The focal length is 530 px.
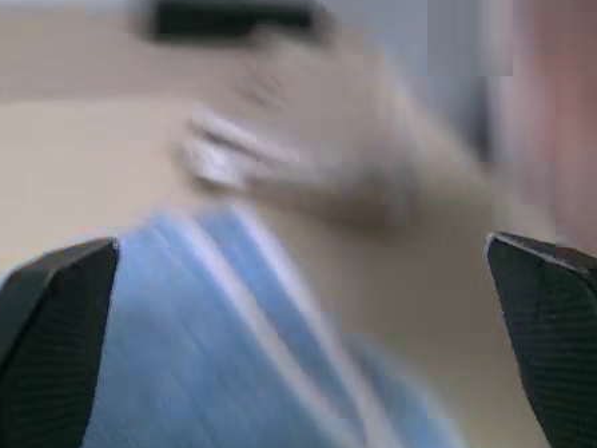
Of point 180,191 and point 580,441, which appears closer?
point 580,441

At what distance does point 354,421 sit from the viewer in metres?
0.196

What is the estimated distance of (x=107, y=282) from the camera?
93 mm

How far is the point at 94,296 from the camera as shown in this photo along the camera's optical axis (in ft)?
0.279

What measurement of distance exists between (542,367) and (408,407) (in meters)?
0.127

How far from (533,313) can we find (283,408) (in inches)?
4.92

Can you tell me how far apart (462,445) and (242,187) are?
0.169 metres

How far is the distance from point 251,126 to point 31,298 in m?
0.239

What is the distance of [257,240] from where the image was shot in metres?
0.267

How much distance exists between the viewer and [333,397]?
0.664 feet

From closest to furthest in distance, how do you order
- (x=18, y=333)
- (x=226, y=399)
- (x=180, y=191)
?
1. (x=18, y=333)
2. (x=226, y=399)
3. (x=180, y=191)

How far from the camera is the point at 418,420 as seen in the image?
0.663ft

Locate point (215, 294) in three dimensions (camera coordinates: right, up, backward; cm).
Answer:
(-3.7, -3.1, -23.1)

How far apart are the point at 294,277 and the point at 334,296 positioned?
0.83 inches

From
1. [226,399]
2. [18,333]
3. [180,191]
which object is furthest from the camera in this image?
[180,191]

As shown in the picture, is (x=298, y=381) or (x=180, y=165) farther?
(x=180, y=165)

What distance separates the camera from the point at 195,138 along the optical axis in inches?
11.29

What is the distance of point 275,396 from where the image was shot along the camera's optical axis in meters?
0.197

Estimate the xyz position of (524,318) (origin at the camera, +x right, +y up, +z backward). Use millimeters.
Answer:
(38, -16, -92)

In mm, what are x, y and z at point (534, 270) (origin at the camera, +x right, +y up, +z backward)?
(38, -8, -89)

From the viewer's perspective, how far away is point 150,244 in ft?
0.810

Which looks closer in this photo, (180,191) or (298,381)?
(298,381)

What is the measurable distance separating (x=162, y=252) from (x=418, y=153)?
0.651 ft
